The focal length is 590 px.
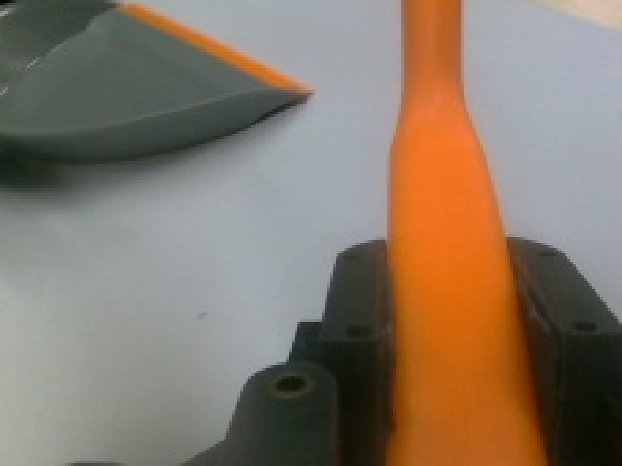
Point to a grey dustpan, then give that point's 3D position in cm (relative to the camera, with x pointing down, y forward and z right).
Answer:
(91, 77), at (-8.9, 36.3, -12.5)

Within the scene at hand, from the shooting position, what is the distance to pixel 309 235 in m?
0.250

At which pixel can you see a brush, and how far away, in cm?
(443, 173), 9.5 cm

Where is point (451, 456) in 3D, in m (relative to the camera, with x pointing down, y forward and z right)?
(0.027, 0.070, 0.017)

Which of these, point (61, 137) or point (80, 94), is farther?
point (80, 94)

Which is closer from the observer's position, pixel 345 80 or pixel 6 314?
pixel 6 314

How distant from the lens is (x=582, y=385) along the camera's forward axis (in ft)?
0.232

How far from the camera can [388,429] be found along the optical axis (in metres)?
0.077

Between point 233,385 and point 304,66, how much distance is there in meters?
0.210

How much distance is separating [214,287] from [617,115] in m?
0.212

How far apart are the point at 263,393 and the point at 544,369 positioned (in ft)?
0.121

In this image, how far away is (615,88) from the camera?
0.978 feet

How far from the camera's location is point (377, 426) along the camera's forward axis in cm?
7.6

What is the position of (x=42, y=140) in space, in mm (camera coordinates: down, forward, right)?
(-41, 282, -118)

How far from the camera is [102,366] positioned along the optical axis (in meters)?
0.217

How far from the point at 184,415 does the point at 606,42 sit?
0.308 m

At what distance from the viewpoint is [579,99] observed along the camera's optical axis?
0.969ft

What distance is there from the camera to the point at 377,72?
13.26 inches

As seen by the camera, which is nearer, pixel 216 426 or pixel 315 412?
pixel 315 412
